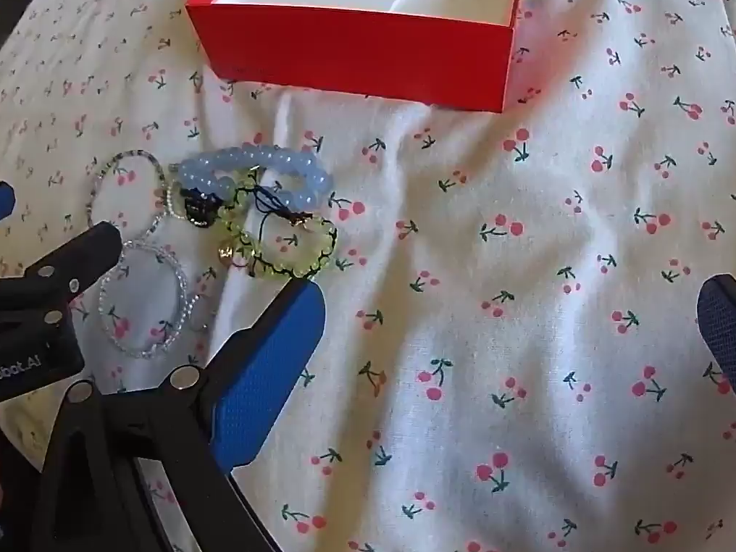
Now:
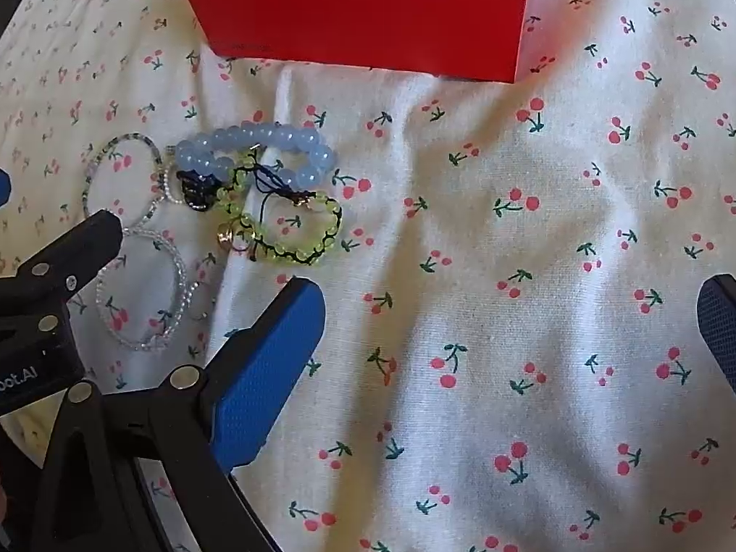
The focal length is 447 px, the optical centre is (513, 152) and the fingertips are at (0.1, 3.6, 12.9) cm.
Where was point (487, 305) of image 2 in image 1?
[471, 324]
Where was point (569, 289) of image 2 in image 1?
[549, 310]
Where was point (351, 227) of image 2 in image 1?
[346, 247]
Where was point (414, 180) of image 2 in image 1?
[406, 205]
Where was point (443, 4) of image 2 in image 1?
[435, 38]
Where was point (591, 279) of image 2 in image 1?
[570, 300]
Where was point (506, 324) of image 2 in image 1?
[489, 341]
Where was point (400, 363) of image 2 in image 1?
[390, 376]
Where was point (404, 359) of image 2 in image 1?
[393, 373]
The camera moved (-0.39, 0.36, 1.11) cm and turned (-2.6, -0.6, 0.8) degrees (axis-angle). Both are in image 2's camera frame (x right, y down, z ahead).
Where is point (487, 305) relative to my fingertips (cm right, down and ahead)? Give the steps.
Match in image 1: (471, 324)
Lens distortion: small
With the camera's turn undone = (471, 324) rotated by (2.6, 0.6, -0.8) degrees = (479, 301)
Parallax in x = 479 − 487 = -8 px, too small to triangulate
Estimated depth ≈ 16.0 cm
Right of the camera ≈ -1.0 cm
Down from the camera ≈ 5.7 cm
From the fingertips = (right, down, depth) − fingertips = (-1.0, 5.7, 16.0) − (0.1, 3.6, 12.9) = (-1.1, 2.1, 3.1) cm
Between the fingers? no
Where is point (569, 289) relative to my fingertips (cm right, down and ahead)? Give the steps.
Match in image 1: (549, 310)
Lens distortion: small
With the camera's turn undone = (549, 310) rotated by (2.6, 0.6, -0.8) degrees = (555, 287)
Parallax in x = 555 − 569 = -14 px
Pixels from centre = 555 − 513 = 42 px
Depth = (focal length × move right − pixels from centre × move ahead) / parallax = (447 × (-0.39) − 42 × 1.11) / (-14) = (-174.33 − 46.62) / (-14) = -220.95 / (-14) = 15.8 cm
Right of the camera ≈ 2.1 cm
Down from the camera ≈ 5.0 cm
From the fingertips = (right, down, depth) − fingertips = (2.1, 5.0, 15.8) − (0.1, 3.6, 12.9) = (2.0, 1.4, 2.9) cm
Between the fingers? no
